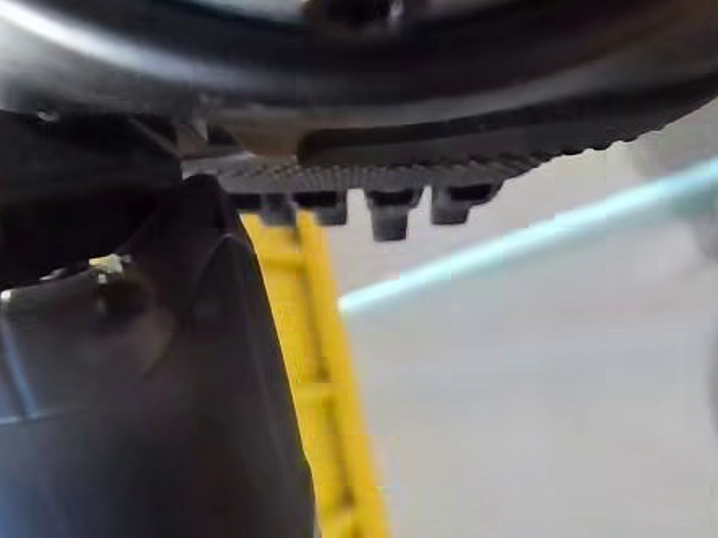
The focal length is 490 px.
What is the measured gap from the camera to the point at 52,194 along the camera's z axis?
0.212 feet

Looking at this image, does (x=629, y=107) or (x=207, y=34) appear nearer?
(x=207, y=34)

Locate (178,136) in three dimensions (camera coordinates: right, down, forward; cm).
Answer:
(-2.7, -2.0, 7.0)

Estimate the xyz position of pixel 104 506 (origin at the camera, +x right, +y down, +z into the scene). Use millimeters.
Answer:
(-31, 29, 57)

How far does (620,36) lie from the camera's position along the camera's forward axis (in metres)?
0.06

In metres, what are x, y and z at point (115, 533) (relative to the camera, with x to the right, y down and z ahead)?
(-0.031, 0.033, 0.059)

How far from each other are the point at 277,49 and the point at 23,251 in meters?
0.04

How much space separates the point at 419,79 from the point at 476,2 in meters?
0.01

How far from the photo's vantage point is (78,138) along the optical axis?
6.6 cm

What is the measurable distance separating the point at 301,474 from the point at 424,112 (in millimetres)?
62

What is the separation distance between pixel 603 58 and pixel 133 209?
6.6 cm

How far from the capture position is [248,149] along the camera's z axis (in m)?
0.07

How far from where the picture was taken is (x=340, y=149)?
7.8 cm

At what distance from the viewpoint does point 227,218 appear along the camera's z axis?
7.3cm

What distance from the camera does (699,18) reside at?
65 millimetres

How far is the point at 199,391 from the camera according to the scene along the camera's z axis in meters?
0.06

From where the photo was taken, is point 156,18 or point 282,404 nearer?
point 156,18

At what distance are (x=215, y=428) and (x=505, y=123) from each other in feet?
0.20

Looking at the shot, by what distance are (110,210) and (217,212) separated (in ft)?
0.05

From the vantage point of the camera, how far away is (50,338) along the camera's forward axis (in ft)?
0.17
